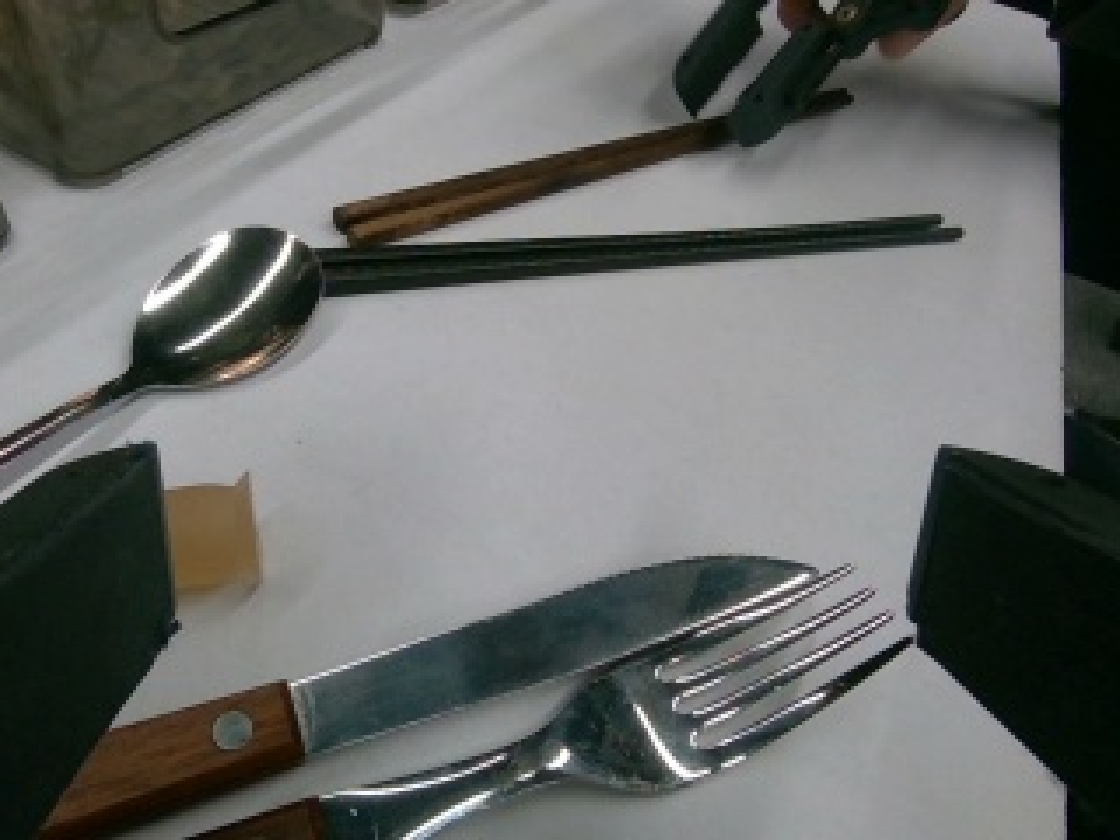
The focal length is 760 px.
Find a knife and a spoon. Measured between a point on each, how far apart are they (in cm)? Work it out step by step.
Knife: at (218, 743), depth ≈ 11.8 cm
Spoon: at (229, 309), depth ≈ 17.6 cm
Difference in the image plane ≈ 7.8 cm
Depth difference = 17.6 - 11.8 = 5.8 cm
Total distance = √(difference in the image plane² + depth difference²) = √(7.8² + 5.8²) = 9.7 cm
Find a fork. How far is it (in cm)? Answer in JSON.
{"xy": [656, 726], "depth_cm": 13.2}
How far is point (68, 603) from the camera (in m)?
0.068
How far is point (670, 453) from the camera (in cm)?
18.1
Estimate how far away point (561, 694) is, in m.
0.136
